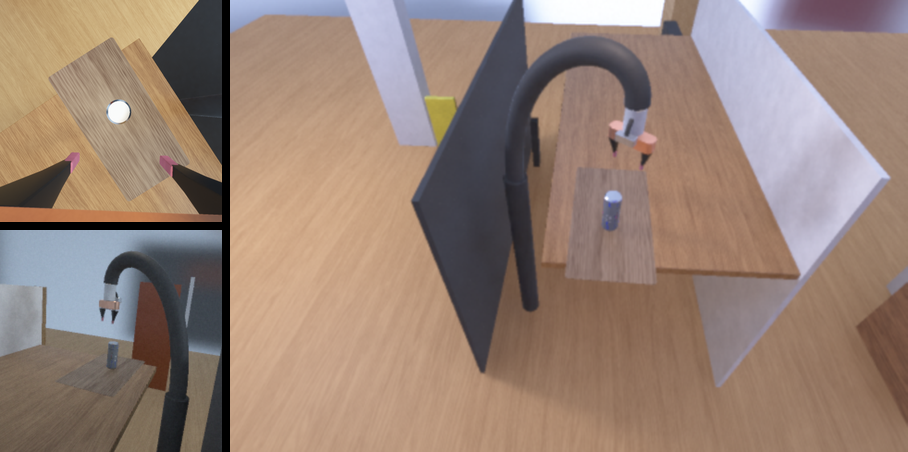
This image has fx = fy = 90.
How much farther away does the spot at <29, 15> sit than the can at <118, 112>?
947 millimetres
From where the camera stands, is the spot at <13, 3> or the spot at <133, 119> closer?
the spot at <133, 119>
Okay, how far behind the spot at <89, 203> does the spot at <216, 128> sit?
304 millimetres
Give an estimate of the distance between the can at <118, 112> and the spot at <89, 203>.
370 millimetres
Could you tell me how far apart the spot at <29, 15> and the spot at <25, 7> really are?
107 millimetres
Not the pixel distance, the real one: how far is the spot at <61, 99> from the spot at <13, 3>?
1788 millimetres
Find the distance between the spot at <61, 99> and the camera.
329 millimetres
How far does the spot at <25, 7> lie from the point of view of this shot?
1140 millimetres
